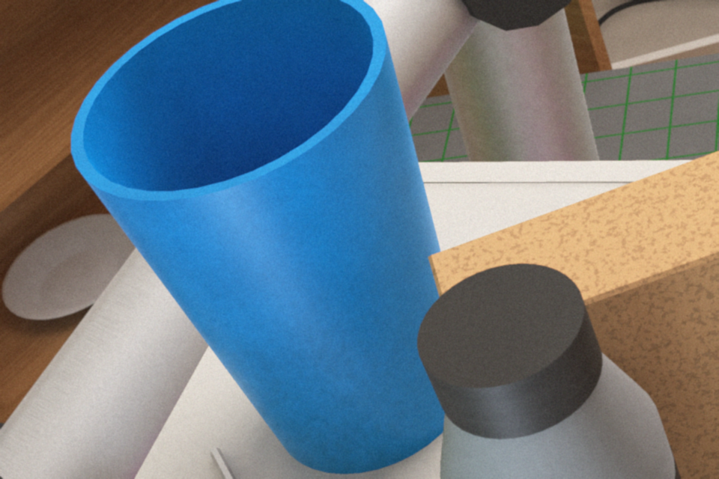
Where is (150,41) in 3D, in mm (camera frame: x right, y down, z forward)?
(-50, -47, 437)

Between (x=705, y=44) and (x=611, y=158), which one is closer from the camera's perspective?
(x=611, y=158)

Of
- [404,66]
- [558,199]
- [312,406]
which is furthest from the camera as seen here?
[404,66]

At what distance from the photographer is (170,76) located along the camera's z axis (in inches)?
17.41

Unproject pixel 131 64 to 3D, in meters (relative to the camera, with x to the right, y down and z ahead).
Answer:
(-0.054, -0.042, 0.435)

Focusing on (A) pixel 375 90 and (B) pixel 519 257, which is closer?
(B) pixel 519 257

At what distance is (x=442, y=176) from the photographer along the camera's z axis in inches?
20.94

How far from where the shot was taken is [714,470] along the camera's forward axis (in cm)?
38.6

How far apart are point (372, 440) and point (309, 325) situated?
0.04m

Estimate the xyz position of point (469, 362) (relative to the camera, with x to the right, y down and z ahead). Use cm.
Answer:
(1.9, 2.1, 31.2)

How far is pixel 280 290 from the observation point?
40.5cm

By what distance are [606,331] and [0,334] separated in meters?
1.57

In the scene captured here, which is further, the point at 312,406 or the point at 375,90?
the point at 312,406

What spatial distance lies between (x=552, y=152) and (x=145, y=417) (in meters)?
0.24

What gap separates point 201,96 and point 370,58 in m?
0.05

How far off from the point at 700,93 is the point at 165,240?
3.493 ft

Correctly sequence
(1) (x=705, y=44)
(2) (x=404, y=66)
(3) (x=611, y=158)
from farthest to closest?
(1) (x=705, y=44), (3) (x=611, y=158), (2) (x=404, y=66)

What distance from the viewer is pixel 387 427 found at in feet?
1.46

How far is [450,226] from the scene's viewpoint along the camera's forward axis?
51.4cm

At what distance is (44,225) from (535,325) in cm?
170.0

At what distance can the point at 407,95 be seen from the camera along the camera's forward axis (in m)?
0.74

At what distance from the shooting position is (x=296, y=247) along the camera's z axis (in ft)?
1.30

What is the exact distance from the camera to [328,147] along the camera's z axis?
0.39 metres
